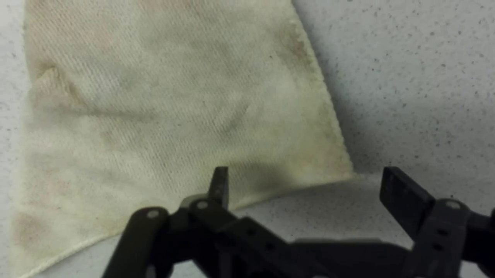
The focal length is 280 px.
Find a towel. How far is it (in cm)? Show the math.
Location: (174, 97)
Edge pixels: (19, 141), (313, 51)
Apparent size = √((313 − 19)² + (141 − 51)²) = 307 px
Physical size ≈ 20.1 cm
Depth = focal length × physical size / apparent size = 280 × 20.1 / 307 = 18.3 cm
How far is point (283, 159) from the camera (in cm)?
19.1
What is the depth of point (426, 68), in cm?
16.8
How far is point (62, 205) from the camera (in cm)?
20.7
